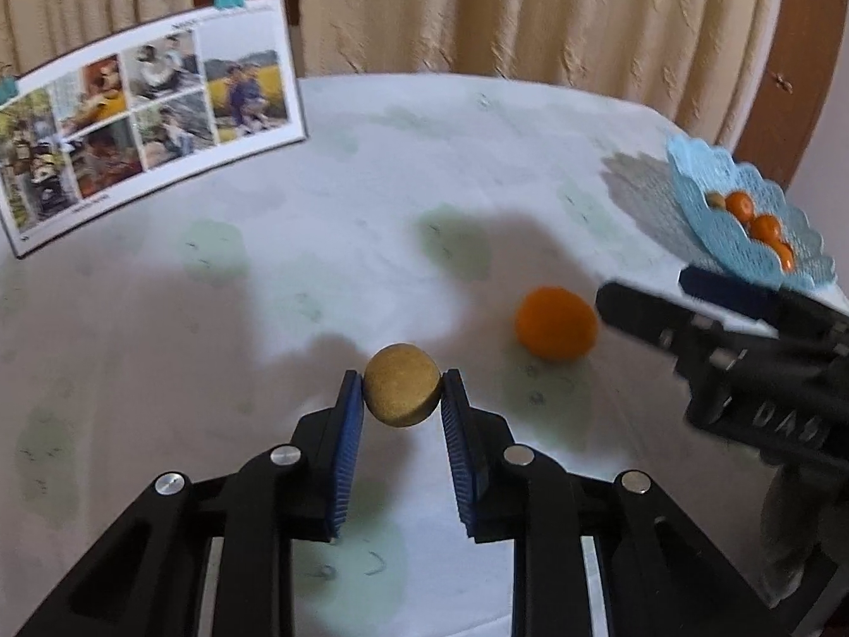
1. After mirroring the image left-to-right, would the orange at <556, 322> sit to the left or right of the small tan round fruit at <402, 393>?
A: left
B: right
A: left
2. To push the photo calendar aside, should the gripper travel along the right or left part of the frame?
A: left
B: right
A: left
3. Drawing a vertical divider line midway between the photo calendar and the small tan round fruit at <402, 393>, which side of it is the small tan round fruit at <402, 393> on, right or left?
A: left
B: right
B: right
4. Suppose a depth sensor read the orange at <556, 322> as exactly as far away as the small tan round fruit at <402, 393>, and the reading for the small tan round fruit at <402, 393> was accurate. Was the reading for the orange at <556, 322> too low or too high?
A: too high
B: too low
B: too low
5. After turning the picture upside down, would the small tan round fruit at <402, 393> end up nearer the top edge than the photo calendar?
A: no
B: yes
B: yes
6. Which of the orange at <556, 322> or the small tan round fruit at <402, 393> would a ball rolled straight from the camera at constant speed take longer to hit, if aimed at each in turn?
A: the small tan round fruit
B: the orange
B: the orange
